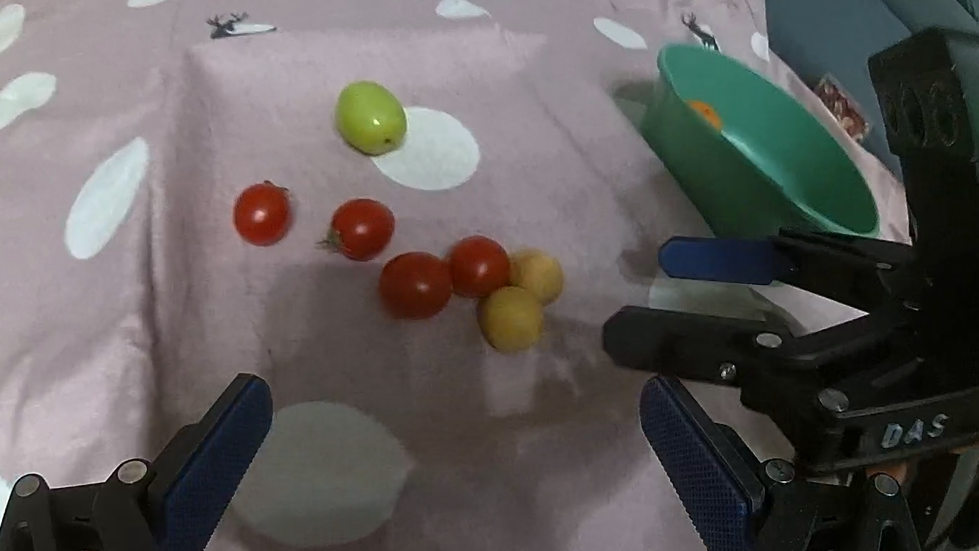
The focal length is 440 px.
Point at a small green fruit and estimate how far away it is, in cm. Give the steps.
Location: (368, 115)
Edge pixels: (335, 118), (405, 118)
Apparent size = 405 - 335 = 70 px
True size ≈ 3.9 cm
Distance = focal length · true size / apparent size = 440 · 3.9 / 70 = 24.5 cm
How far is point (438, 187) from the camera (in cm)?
24.3
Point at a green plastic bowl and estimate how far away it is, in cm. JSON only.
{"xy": [763, 174], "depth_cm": 18.6}
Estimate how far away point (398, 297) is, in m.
0.179
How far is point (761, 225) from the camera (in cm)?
20.4
